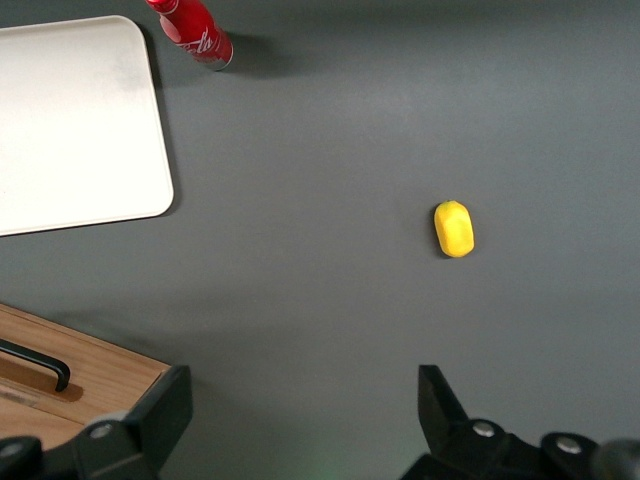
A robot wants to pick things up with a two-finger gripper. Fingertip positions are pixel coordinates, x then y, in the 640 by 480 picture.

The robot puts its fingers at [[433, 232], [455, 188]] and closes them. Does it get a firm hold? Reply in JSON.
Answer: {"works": false, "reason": "slips"}

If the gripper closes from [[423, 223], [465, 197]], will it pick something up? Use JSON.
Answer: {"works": true}

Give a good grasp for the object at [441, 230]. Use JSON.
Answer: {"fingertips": [[427, 233], [474, 226]]}

